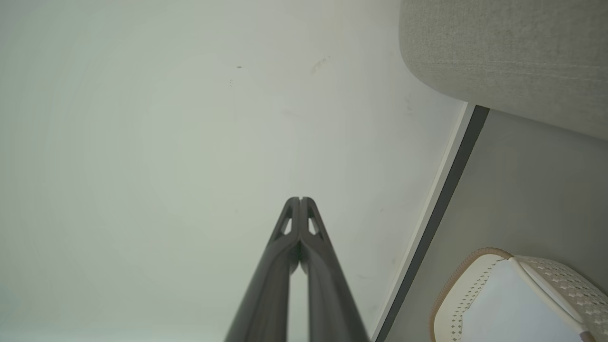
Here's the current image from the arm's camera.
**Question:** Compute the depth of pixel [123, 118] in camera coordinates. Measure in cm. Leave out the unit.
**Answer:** 50.6

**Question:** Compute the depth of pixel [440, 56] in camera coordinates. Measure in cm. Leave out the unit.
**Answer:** 26.0

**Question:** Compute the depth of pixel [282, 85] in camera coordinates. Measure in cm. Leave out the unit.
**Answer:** 50.1

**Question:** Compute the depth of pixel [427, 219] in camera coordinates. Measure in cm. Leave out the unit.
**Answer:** 68.5

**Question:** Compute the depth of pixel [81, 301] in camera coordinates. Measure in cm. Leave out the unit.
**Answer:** 76.1

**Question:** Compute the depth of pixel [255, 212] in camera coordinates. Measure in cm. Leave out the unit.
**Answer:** 65.0

